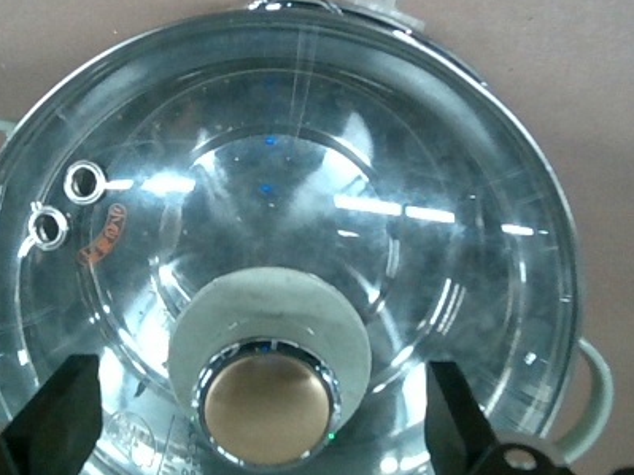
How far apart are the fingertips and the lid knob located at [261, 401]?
about 1.6 cm
